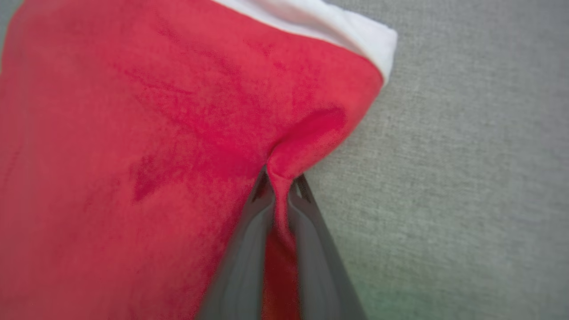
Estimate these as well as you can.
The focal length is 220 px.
What is the true 3D distance from pixel <477, 137> to pixel <411, 126>, in mm?

About 30 mm

How far is pixel <328, 194> located from pixel <500, 41>, in mm?

About 122 mm

What's the camera's distance to pixel <426, 279>, in mm?

About 88 mm

In this photo, does pixel <237, 121> lie less than 150 mm from the point the shot was taken from?

Yes

pixel <477, 137> further than 60 mm from cam

Yes

